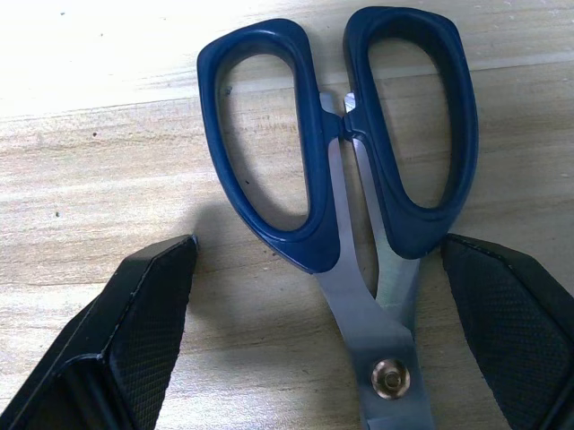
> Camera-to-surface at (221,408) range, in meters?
0.097 m
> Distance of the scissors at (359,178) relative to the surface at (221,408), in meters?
0.077 m
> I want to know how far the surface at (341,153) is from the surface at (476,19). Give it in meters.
0.073 m
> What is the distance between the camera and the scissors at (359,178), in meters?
0.109 m
